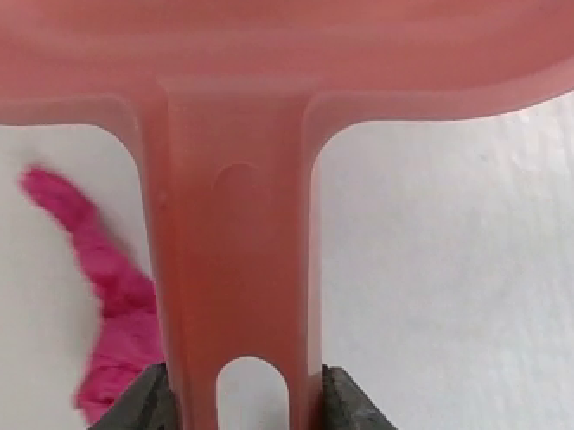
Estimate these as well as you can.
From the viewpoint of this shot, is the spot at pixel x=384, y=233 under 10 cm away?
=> No
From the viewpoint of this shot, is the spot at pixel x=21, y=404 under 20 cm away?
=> No
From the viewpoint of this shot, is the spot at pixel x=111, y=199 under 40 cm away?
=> Yes
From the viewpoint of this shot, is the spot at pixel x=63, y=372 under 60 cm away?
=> Yes
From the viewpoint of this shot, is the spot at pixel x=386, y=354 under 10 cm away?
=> No
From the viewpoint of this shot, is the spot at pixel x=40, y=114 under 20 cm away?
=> Yes
